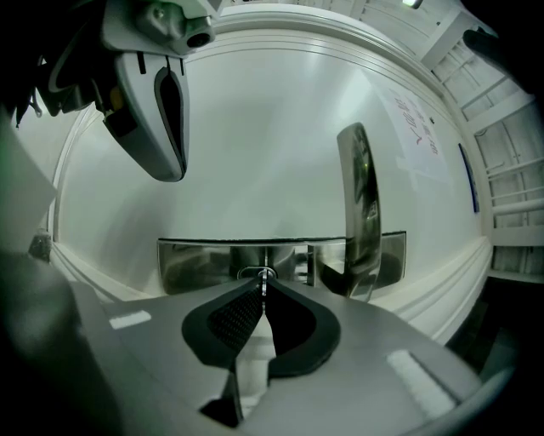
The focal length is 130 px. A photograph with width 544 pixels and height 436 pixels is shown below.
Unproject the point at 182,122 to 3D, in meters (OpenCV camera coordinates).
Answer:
(-0.075, -0.080, 0.083)

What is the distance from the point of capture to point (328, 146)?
0.147 metres

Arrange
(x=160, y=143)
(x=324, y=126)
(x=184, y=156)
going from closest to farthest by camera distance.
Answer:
1. (x=160, y=143)
2. (x=184, y=156)
3. (x=324, y=126)

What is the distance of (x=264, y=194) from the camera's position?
0.140m

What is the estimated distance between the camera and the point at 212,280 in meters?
0.119

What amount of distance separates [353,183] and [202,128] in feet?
0.643

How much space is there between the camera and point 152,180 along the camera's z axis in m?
0.140

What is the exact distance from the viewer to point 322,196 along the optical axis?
140mm

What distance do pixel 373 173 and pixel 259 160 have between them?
0.116 meters

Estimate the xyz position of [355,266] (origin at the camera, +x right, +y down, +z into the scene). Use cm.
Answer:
(5.6, 3.3, 7.2)

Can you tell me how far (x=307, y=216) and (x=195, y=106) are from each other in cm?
23.9

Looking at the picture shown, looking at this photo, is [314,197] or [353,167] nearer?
[353,167]

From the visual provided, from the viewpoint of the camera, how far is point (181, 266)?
0.400ft

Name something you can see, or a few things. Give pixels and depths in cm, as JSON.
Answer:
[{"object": "keyhole", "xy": [257, 272], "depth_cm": 11.9}, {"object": "steel lock plate", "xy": [204, 260], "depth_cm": 12.2}, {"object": "pale door", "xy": [280, 128], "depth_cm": 14.9}, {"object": "lever handle", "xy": [361, 204], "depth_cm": 7.3}]

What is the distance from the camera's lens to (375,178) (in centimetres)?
6.6

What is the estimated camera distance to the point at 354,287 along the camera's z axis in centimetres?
6.9

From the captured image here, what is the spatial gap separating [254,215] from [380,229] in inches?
4.42

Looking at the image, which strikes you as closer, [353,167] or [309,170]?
[353,167]
